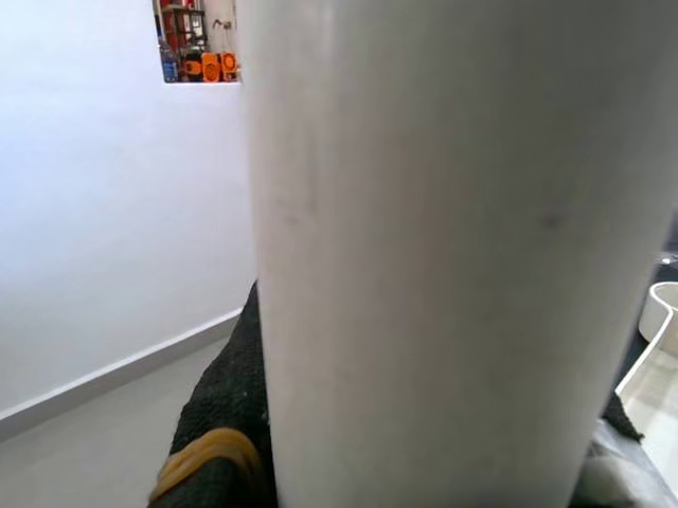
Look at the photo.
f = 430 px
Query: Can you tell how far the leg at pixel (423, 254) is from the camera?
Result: ~5.3 centimeters
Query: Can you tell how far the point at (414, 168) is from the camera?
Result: ~5.0 centimeters
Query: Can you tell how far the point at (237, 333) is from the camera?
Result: ~8.1 centimeters
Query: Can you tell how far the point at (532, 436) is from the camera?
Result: ~6.2 centimeters
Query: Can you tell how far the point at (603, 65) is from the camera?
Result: ~4.7 centimeters
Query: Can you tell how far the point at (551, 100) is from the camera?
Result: ~4.7 centimeters
